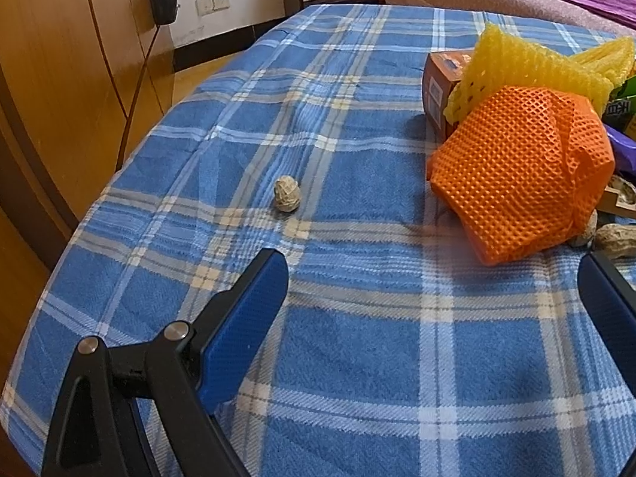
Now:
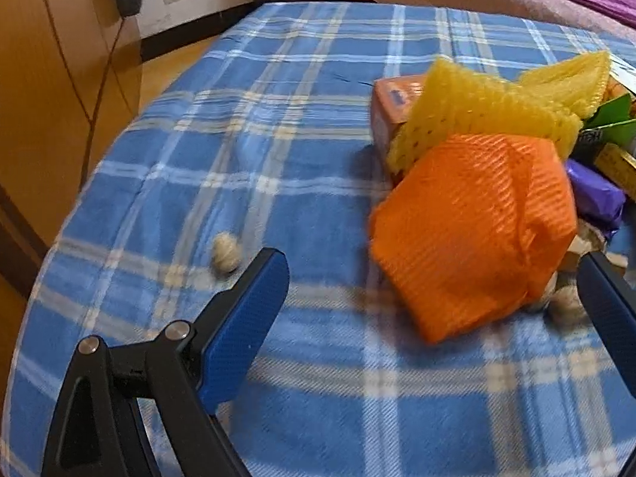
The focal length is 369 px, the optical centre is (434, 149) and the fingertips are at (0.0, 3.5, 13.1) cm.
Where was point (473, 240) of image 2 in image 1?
[525, 167]
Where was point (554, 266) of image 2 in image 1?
[595, 200]
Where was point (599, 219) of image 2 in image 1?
[631, 175]
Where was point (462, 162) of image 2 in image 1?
[512, 106]
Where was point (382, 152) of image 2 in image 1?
[434, 115]
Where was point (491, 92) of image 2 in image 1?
[534, 55]
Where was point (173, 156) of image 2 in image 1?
[231, 121]
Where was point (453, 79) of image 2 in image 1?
[503, 42]
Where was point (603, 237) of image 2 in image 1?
out of view
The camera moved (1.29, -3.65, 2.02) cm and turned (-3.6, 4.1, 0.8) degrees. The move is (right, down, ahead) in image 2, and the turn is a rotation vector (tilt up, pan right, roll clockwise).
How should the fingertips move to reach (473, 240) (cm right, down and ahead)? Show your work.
In image 1: (525, 167)
Lens distortion: small
Corrected for the turn = (525, 167) rotated by (3.6, -4.1, -0.8) degrees = (497, 143)
Parallax in y = 143 - 240 = -97 px
Pixels from centre = 143 - 149 = -6 px
Depth = (focal length * move down - pixels from centre * move ahead) / parallax = (369 * (-3.65) - (-6) * 2.02) / (-97) = (-1346.85 - (-12.12)) / (-97) = -1334.73 / (-97) = 13.8 cm
Right of the camera = (x - centre x) * depth / focal length = (473 - 434) * 13.8 / 369 = 1.5 cm
Down from the camera = (y - centre y) * depth / focal length = (240 - 149) * 13.8 / 369 = 3.4 cm
Offset = (right, down, depth) - fingertips = (1.5, 3.4, 13.8) - (0.0, 3.5, 13.1) = (1.5, -0.1, 0.7) cm
Between the fingers? maybe
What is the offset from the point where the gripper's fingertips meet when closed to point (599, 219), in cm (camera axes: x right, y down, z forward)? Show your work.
In image 1: (631, 175)
Lens distortion: significant, but it mostly cancels in the depth
Corrected for the turn = (631, 175) rotated by (3.6, -4.1, -0.8) degrees = (598, 149)
Parallax in y = 149 - 219 = -70 px
Pixels from centre = 149 - 149 = 0 px
Depth = (focal length * move down - pixels from centre * move ahead) / parallax = (369 * (-3.65) - 0 * 2.02) / (-70) = (-1346.85 - 0) / (-70) = -1346.85 / (-70) = 19.2 cm
Right of the camera ≈ 9.4 cm
Down from the camera ≈ 4.0 cm
Offset = (right, down, depth) - fingertips = (9.4, 4.0, 19.2) - (0.0, 3.5, 13.1) = (9.4, 0.5, 6.1) cm
Between the fingers? no
